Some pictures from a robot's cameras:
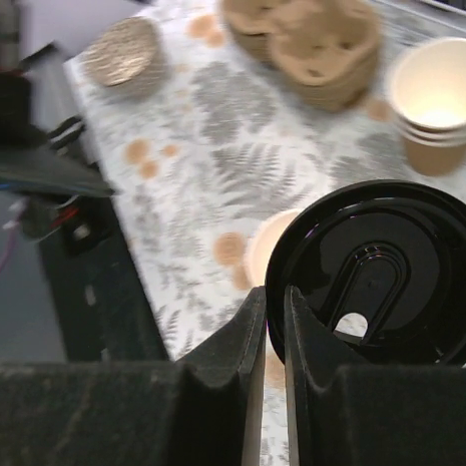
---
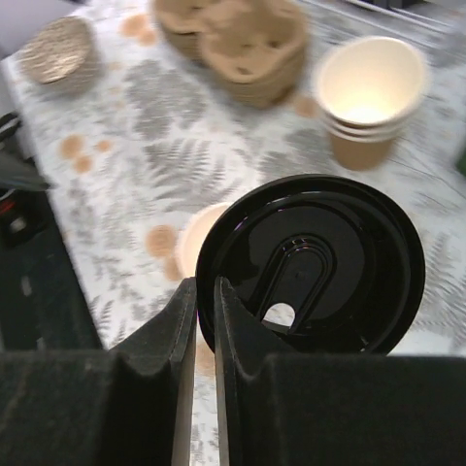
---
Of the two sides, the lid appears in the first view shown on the right.
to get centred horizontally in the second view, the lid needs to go left.
